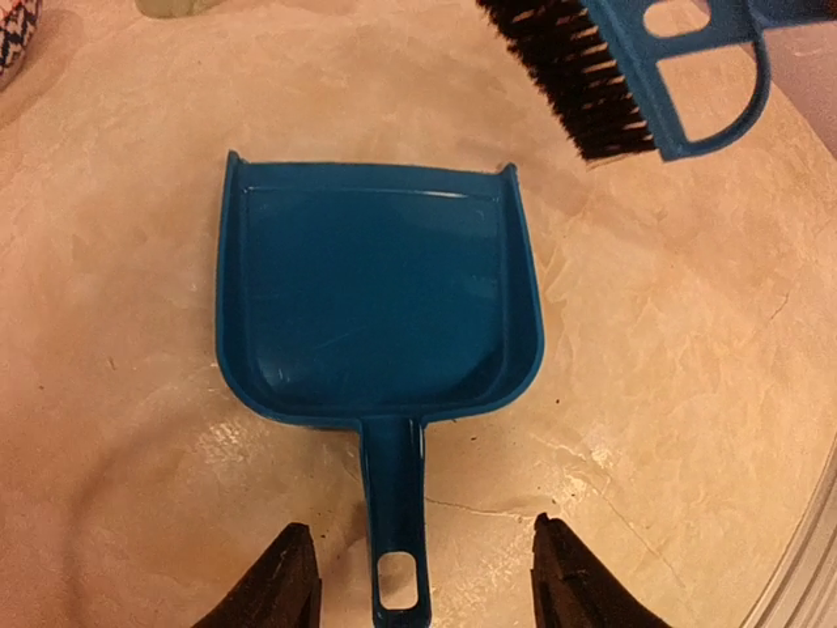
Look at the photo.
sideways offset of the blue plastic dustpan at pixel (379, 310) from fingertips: 1.6 cm left
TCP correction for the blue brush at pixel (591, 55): 5.4 cm right, then 10.6 cm up
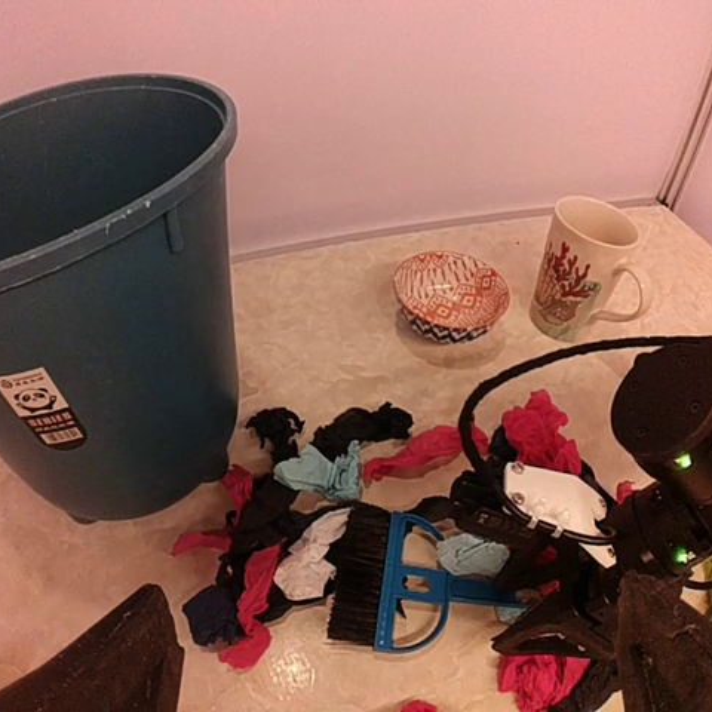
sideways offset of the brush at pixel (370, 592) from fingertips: 1.4 cm left
